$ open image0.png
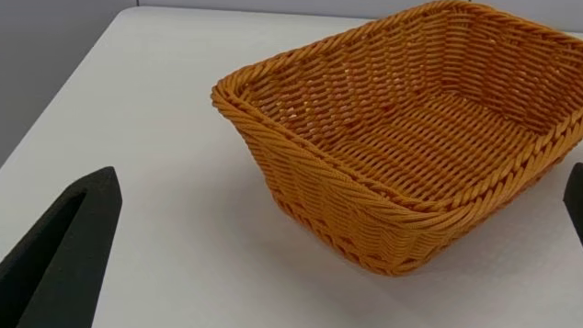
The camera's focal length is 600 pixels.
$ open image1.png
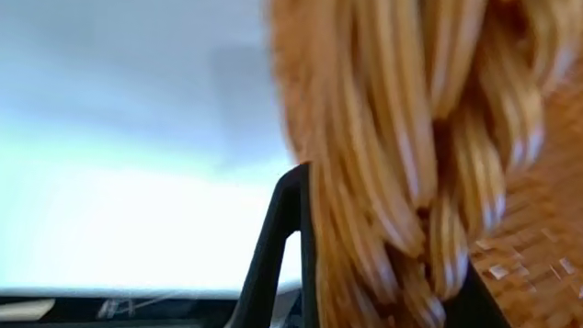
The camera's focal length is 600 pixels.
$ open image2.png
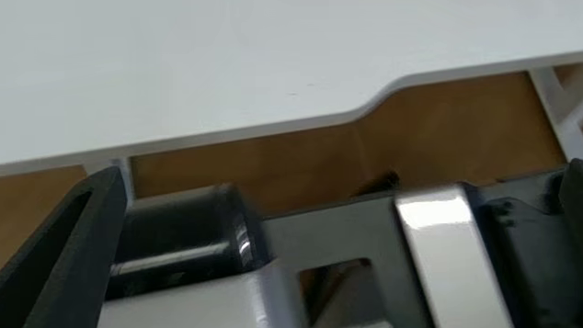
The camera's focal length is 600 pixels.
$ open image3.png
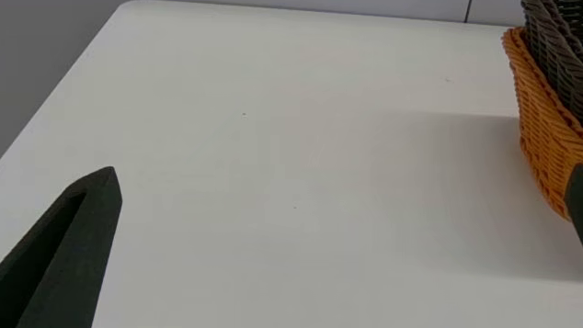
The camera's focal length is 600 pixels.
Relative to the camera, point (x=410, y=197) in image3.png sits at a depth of 45.0 centimeters.
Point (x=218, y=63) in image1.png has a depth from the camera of 20.9 centimeters.
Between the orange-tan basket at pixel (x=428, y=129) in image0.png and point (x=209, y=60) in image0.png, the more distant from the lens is point (x=209, y=60) in image0.png.
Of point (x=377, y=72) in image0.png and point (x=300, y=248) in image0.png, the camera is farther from point (x=377, y=72) in image0.png.
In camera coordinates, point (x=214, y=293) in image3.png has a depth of 36.1 centimeters.
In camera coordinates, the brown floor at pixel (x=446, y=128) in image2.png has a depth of 130.1 centimeters.
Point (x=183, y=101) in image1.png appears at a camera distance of 21.6 centimeters.
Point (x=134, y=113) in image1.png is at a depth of 21.3 centimeters.
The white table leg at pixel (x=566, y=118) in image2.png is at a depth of 121.7 centimeters.
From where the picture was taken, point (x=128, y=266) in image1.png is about 28.0 centimeters away.
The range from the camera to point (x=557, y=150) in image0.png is 35.8 centimeters.
